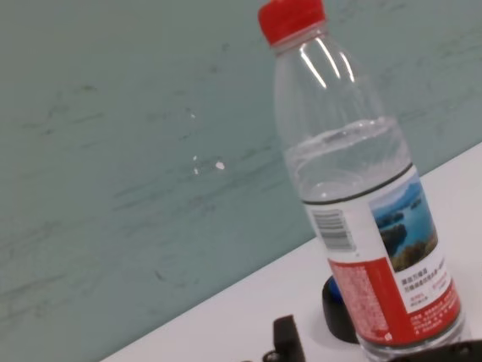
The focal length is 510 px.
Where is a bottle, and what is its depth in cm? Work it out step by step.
Location: (353, 175)
Edge pixels: (299, 195), (408, 153)
Size in pixels = √((408 - 299)² + (195 - 153)²) = 117 px
Actual size ≈ 6.1 cm
Distance from the camera = focal length · actual size / size in pixels = 510 · 6.1 / 117 = 26.6 cm
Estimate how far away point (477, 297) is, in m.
0.37
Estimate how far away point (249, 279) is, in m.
0.56
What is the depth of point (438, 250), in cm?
28.1
